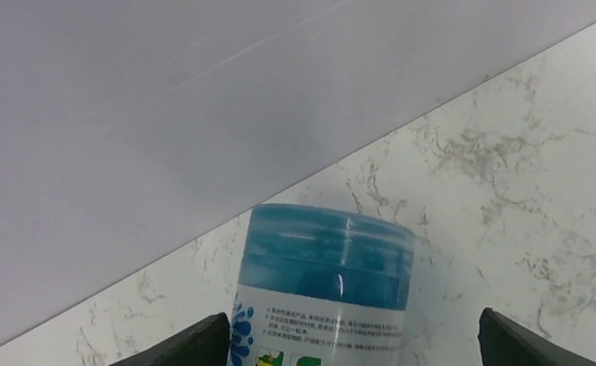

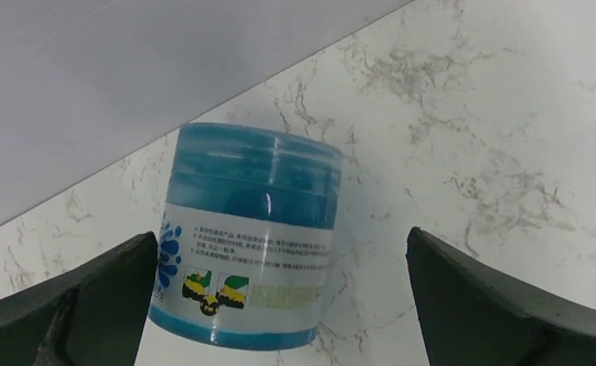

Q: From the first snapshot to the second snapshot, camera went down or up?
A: down
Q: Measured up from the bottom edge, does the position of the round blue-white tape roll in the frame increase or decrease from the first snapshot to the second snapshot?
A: increase
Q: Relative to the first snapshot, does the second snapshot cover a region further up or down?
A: down
